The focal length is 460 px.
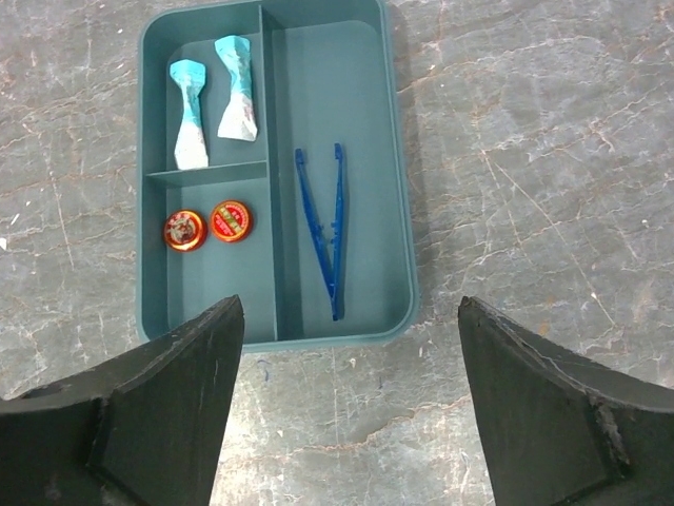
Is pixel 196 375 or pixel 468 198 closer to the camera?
pixel 196 375

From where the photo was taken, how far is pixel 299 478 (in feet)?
0.840

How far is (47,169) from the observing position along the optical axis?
0.312 metres

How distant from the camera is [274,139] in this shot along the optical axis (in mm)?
287

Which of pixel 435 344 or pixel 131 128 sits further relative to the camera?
pixel 131 128

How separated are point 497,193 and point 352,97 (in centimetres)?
11.0

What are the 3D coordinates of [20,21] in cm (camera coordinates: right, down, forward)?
(-22.8, -16.7, 33.6)

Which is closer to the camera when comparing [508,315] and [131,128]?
[508,315]

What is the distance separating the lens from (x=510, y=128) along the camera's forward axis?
0.277 metres

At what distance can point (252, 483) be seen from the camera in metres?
0.259

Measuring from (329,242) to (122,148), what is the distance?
0.507 feet

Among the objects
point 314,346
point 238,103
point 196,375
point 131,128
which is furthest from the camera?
point 131,128

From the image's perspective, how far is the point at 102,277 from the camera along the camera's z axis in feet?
0.960

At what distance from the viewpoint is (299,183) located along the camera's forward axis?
28.7cm

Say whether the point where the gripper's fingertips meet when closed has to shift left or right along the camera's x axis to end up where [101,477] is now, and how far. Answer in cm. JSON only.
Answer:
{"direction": "left", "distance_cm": 3.9}

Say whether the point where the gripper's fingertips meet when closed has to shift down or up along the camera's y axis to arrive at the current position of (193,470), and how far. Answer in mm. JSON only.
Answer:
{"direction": "down", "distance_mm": 33}

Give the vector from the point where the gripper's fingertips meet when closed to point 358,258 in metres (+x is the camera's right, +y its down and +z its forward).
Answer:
(0.009, -0.014, 0.124)

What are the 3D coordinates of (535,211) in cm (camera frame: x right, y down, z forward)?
(11.8, -2.5, 26.6)

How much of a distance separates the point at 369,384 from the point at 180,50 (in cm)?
25.1

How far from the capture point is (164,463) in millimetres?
90

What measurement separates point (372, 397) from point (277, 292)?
81 millimetres

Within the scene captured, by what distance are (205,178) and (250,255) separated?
55mm

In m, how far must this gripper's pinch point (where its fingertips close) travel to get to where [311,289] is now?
0.126

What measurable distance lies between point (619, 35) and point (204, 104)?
270 mm

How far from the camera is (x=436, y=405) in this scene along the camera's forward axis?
0.832 feet

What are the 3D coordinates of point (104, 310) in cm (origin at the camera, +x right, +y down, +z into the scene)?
(-14.5, 3.6, 28.9)

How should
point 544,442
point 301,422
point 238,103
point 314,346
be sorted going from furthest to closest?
point 238,103 → point 301,422 → point 314,346 → point 544,442
